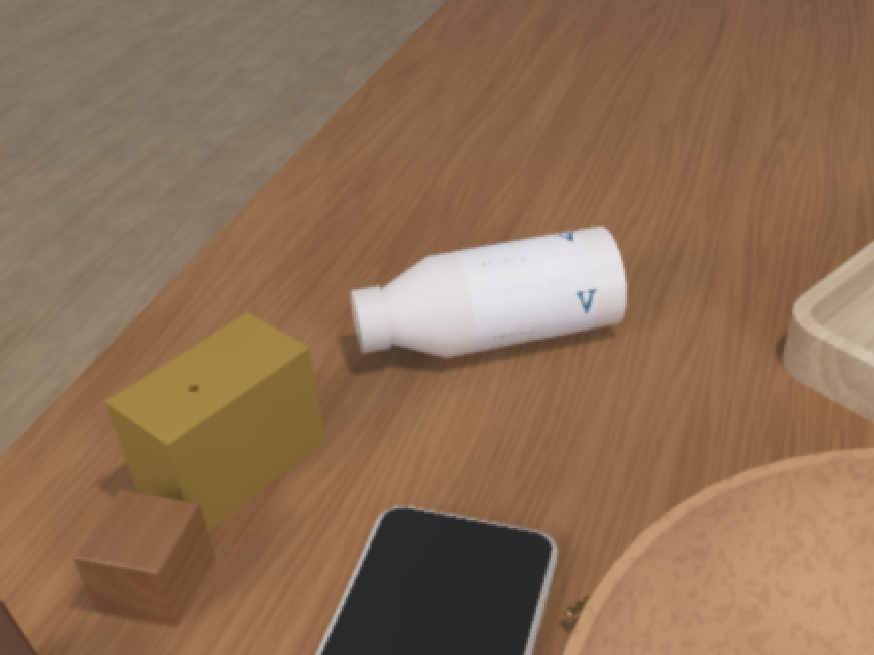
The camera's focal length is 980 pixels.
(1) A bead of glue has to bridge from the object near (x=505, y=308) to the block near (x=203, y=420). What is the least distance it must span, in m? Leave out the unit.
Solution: 0.040
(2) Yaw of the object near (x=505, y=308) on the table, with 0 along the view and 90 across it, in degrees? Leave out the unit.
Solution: 78
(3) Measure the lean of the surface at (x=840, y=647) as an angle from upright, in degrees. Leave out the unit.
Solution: 56
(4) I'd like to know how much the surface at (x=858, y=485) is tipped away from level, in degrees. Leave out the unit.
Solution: 74
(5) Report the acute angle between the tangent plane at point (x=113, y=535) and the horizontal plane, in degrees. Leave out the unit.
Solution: 0
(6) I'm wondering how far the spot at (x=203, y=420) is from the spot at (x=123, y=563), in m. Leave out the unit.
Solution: 0.058
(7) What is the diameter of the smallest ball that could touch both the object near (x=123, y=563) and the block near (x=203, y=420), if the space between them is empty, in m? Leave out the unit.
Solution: 0.006
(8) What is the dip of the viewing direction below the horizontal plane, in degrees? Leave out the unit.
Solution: 38
